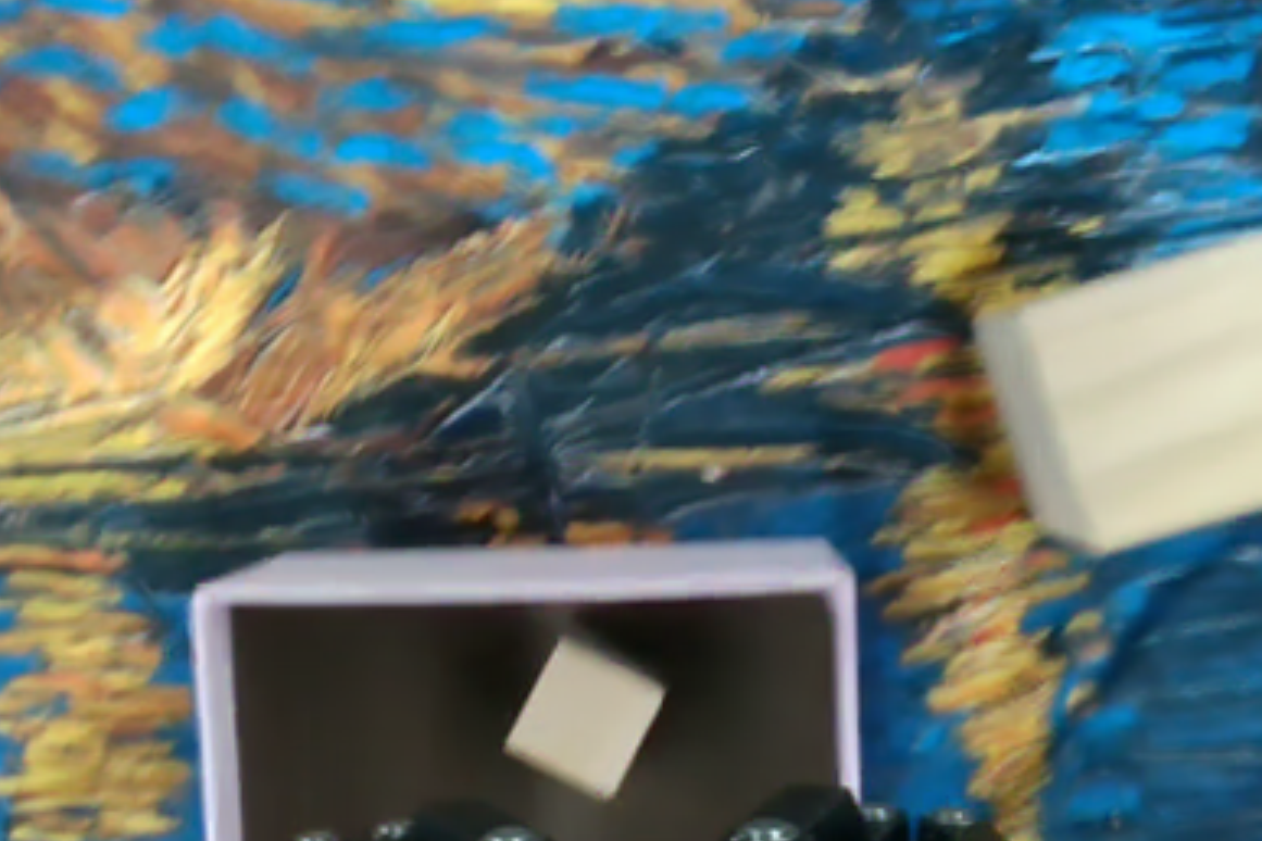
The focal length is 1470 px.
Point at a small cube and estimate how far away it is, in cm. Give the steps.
Pixel: (1162, 379)
Endpoints: (1130, 270), (1202, 524)
Apparent size = √((1202 - 1130)² + (524 - 270)²) = 264 px
Real size ≈ 6.0 cm
Distance from the camera = focal length · real size / apparent size = 1470 · 6.0 / 264 = 33.4 cm
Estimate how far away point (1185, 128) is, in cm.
38.4
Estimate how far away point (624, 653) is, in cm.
38.9
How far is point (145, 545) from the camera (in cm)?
39.7
